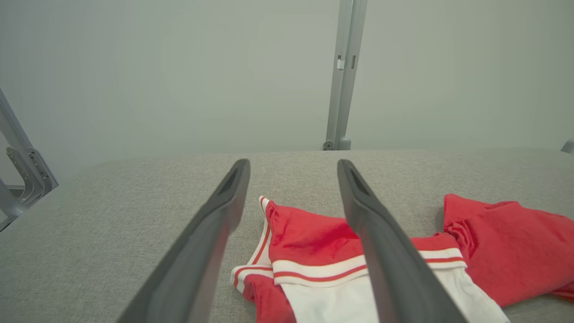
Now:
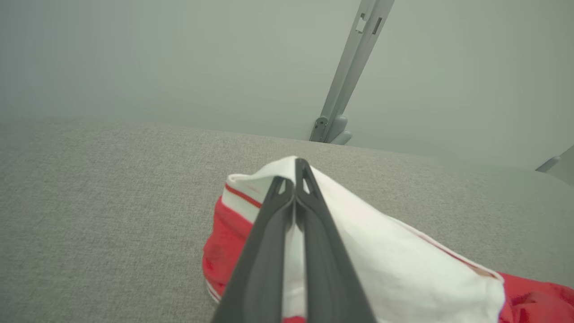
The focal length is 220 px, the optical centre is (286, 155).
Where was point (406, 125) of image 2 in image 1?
[405, 136]
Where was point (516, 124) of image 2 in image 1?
[512, 116]
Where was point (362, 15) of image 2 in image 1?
[339, 57]
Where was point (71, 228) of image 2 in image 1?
[157, 203]
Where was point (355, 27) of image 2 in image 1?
[336, 66]
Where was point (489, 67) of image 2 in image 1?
[460, 73]
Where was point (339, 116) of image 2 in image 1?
[342, 138]
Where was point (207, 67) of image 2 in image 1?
[231, 116]
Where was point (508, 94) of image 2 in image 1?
[489, 91]
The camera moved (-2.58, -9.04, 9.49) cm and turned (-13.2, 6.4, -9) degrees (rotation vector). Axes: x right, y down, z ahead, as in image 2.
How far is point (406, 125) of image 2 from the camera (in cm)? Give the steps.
Same point in image 1: (405, 136)
Lens distortion: small
With the camera's turn undone = (405, 136) rotated by (13.2, -6.4, 9) degrees = (384, 103)
Disparity in x = 384 - 406 = -22 px
Pixels from centre = 384 - 286 = 98 px
Depth = (focal length * move right - pixels from centre * move ahead) / disparity = (220 * (-2.58) - 98 * 9.49) / (-22) = (-567.6 - 930.02) / (-22) = -1497.62 / (-22) = 68.1 cm
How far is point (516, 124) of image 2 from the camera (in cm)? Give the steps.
Same point in image 1: (512, 116)
Lens distortion: too large to triangulate
Depth by eye ~ 68.8 cm
